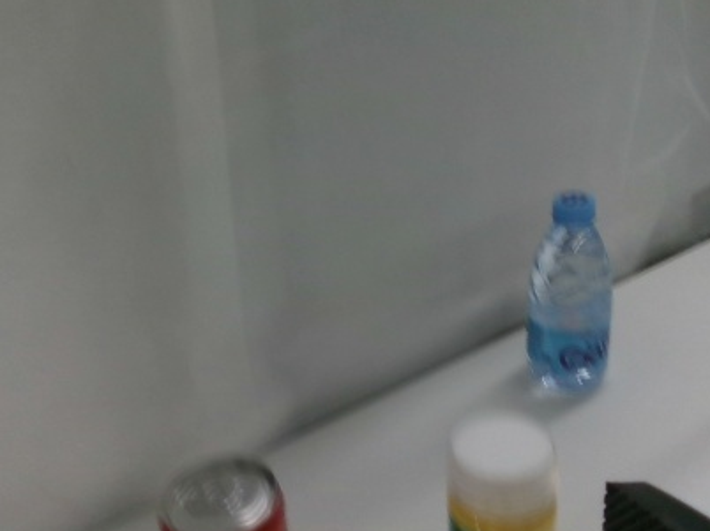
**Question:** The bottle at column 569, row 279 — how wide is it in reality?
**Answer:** About 5.9 centimeters

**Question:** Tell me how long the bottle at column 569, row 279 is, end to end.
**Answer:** About 14.8 centimeters

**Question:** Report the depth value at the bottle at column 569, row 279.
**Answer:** About 59.0 centimeters

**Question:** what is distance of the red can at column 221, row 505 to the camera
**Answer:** About 37.1 centimeters

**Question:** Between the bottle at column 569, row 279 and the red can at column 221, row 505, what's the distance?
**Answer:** About 32.9 centimeters

